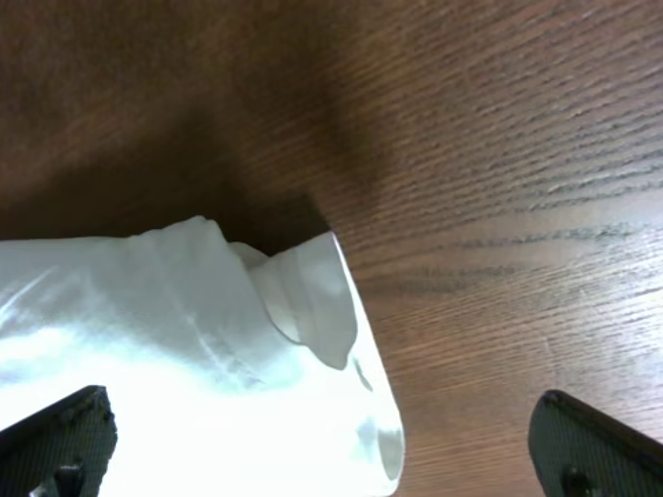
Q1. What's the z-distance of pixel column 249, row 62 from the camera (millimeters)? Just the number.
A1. 133

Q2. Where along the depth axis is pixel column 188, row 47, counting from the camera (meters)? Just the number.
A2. 0.133

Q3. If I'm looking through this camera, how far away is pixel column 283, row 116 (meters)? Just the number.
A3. 0.138

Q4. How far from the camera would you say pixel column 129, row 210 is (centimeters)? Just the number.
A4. 16.1

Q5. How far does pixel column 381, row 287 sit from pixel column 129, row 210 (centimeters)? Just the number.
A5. 9.6

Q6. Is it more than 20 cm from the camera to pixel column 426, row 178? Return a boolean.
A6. false

